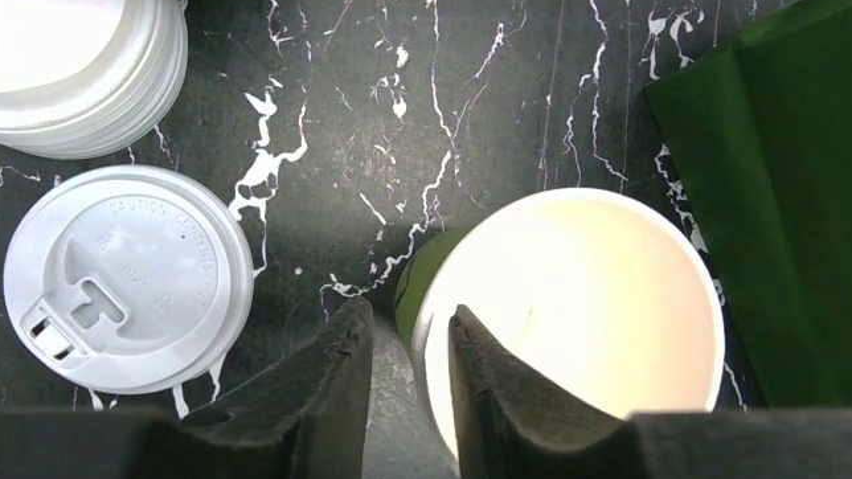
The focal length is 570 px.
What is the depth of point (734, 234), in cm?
25.4
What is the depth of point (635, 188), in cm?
27.1
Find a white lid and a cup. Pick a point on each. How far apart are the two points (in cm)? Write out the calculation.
White lid: pixel (128, 258), depth: about 21.4 cm
Cup: pixel (577, 271), depth: about 21.1 cm
Gap across the image: about 16.7 cm
Depth gap = 21.4 - 21.1 = 0.3 cm
Distance = sqrt(gap across the image^2 + depth gap^2) = sqrt(16.7^2 + 0.3^2) = 16.7 cm
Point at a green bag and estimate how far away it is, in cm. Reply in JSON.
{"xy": [822, 119], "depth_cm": 18.8}
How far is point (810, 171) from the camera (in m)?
0.201
